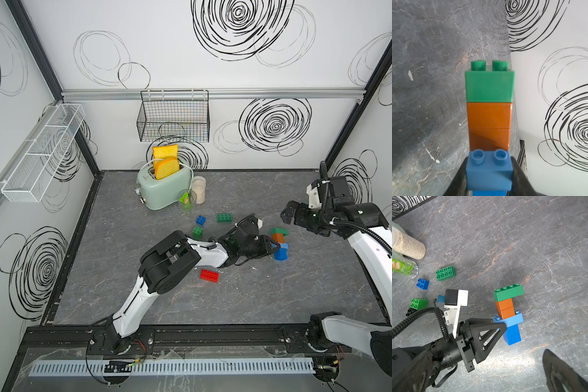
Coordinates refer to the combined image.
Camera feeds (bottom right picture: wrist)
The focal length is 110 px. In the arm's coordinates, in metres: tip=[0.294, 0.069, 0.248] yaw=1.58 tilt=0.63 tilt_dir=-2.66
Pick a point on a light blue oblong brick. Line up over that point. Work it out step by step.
Light blue oblong brick: at (515, 320)
Going straight down, the gripper lands at: (514, 318)
Gap right in the picture ≈ 0.008 m
Gap up in the picture ≈ 0.003 m
Picture right, in the arm's axes = (cos(yaw), sin(yaw)) = (cos(1.58), sin(1.58)) = (-0.009, 1.000)
Picture up, in the arm's axes = (-sin(yaw), cos(yaw)) = (-1.000, -0.009)
Move = gap right × picture right + gap up × picture up = 0.008 × (-0.009, 1.000) + 0.003 × (-1.000, -0.009) = (-0.003, 0.008) m
Goal = tip + move = (0.294, 0.069) + (-0.003, 0.008) = (0.291, 0.077) m
Length of the move = √((-0.003)² + 0.008²) = 0.009 m
Lined up to begin with (within 0.02 m)? 0.009 < 0.02, so yes
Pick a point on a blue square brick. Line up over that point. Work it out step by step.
Blue square brick: at (513, 335)
Going straight down, the gripper lands at: (514, 318)
Gap right in the picture ≈ 0.003 m
Gap up in the picture ≈ -0.029 m
Picture right, in the arm's axes = (cos(yaw), sin(yaw)) = (cos(1.58), sin(1.58)) = (-0.009, 1.000)
Picture up, in the arm's axes = (-sin(yaw), cos(yaw)) = (-1.000, -0.009)
Move = gap right × picture right + gap up × picture up = 0.003 × (-0.009, 1.000) + (-0.029) × (-1.000, -0.009) = (0.029, 0.003) m
Goal = tip + move = (0.294, 0.069) + (0.029, 0.003) = (0.323, 0.072) m
Length of the move = √(0.029² + 0.003²) = 0.029 m
Lined up to begin with (within 0.02 m)? 0.029 ≥ 0.02, so no
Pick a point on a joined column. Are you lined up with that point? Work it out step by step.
Joined column: at (508, 312)
Going straight down, the gripper lands at: (514, 318)
Gap right in the picture ≈ -0.006 m
Gap up in the picture ≈ 0.020 m
Picture right, in the arm's axes = (cos(yaw), sin(yaw)) = (cos(1.58), sin(1.58)) = (-0.009, 1.000)
Picture up, in the arm's axes = (-sin(yaw), cos(yaw)) = (-1.000, -0.009)
Move = gap right × picture right + gap up × picture up = -0.006 × (-0.009, 1.000) + 0.020 × (-1.000, -0.009) = (-0.020, -0.006) m
Goal = tip + move = (0.294, 0.069) + (-0.020, -0.006) = (0.274, 0.063) m
Length of the move = √((-0.020)² + (-0.006)²) = 0.021 m
Lined up (within 0.02 m)? 0.021 ≥ 0.02, so no
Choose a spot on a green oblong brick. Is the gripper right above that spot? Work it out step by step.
Green oblong brick: at (508, 294)
Going straight down, the gripper lands at: (514, 318)
Gap right in the picture ≈ -0.004 m
Gap up in the picture ≈ 0.058 m
Picture right, in the arm's axes = (cos(yaw), sin(yaw)) = (cos(1.58), sin(1.58)) = (-0.009, 1.000)
Picture up, in the arm's axes = (-sin(yaw), cos(yaw)) = (-1.000, -0.009)
Move = gap right × picture right + gap up × picture up = -0.004 × (-0.009, 1.000) + 0.058 × (-1.000, -0.009) = (-0.058, -0.005) m
Goal = tip + move = (0.294, 0.069) + (-0.058, -0.005) = (0.236, 0.064) m
Length of the move = √((-0.058)² + (-0.005)²) = 0.058 m
Lined up (within 0.02 m)? 0.058 ≥ 0.02, so no
